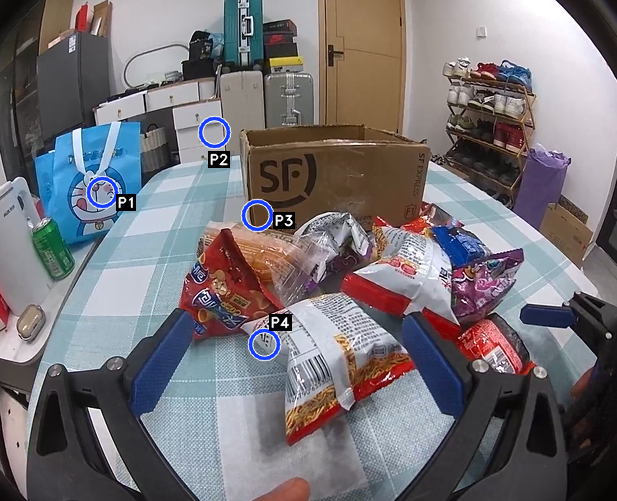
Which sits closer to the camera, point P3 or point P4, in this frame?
Point P4

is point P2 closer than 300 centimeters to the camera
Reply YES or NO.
YES

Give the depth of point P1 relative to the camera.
About 39.8 centimeters

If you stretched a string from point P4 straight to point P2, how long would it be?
About 179.2 centimeters

